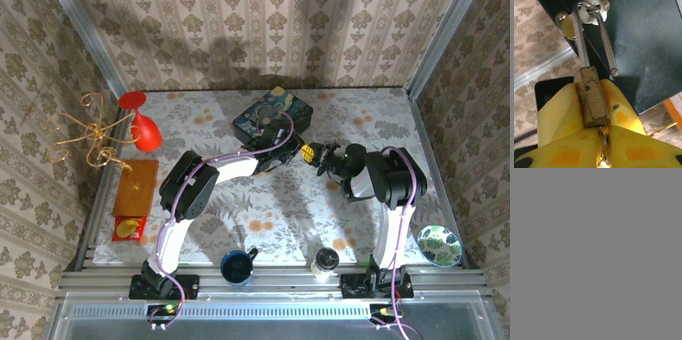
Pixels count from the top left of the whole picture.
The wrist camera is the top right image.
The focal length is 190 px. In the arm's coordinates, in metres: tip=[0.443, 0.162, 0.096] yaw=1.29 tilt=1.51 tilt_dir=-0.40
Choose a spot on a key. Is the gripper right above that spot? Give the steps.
Key: pixel (601, 132)
Going straight down, the gripper lands at: (630, 122)
Error right in the picture ≈ -0.008 m
Error up in the picture ≈ 0.008 m (measured parallel to the ground, though from here the point appears below the landing spot)
Picture right, in the arm's axes = (cos(yaw), sin(yaw)) = (cos(1.29), sin(1.29)) = (0.277, 0.961)
Picture up, in the arm's axes = (-sin(yaw), cos(yaw)) = (-0.961, 0.277)
Move = error right · picture right + error up · picture up = -0.008 · (0.277, 0.961) + 0.008 · (-0.961, 0.277) = (-0.010, -0.005) m
Goal = tip + move = (0.443, 0.162) + (-0.010, -0.005) = (0.433, 0.157) m
Distance to move = √((-0.010)² + (-0.005)²) = 0.011 m
Lined up (within 0.02 m)? 0.011 < 0.02, so yes
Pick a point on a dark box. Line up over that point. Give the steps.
Dark box: pixel (639, 16)
Going straight down, the gripper lands at: (630, 122)
Error right in the picture ≈ -0.032 m (measured parallel to the ground, though from here the point appears right of the landing spot)
Error up in the picture ≈ -0.063 m (measured parallel to the ground, though from here the point appears above the landing spot)
Picture right, in the arm's axes = (cos(yaw), sin(yaw)) = (cos(1.29), sin(1.29)) = (0.277, 0.961)
Picture up, in the arm's axes = (-sin(yaw), cos(yaw)) = (-0.961, 0.277)
Move = error right · picture right + error up · picture up = -0.032 · (0.277, 0.961) + (-0.063) · (-0.961, 0.277) = (0.052, -0.048) m
Goal = tip + move = (0.443, 0.162) + (0.052, -0.048) = (0.495, 0.114) m
Distance to move = √(0.052² + (-0.048)²) = 0.071 m
Lined up to begin with (within 0.02 m)? 0.071 ≥ 0.02, so no
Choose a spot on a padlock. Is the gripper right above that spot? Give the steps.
Padlock: pixel (591, 96)
Going straight down, the gripper lands at: (630, 122)
Error right in the picture ≈ -0.021 m
Error up in the picture ≈ 0.000 m
Picture right, in the arm's axes = (cos(yaw), sin(yaw)) = (cos(1.29), sin(1.29)) = (0.277, 0.961)
Picture up, in the arm's axes = (-sin(yaw), cos(yaw)) = (-0.961, 0.277)
Move = error right · picture right + error up · picture up = -0.021 · (0.277, 0.961) + 0.000 · (-0.961, 0.277) = (-0.006, -0.020) m
Goal = tip + move = (0.443, 0.162) + (-0.006, -0.020) = (0.437, 0.142) m
Distance to move = √((-0.006)² + (-0.020)²) = 0.021 m
Lined up (within 0.02 m)? 0.021 ≥ 0.02, so no
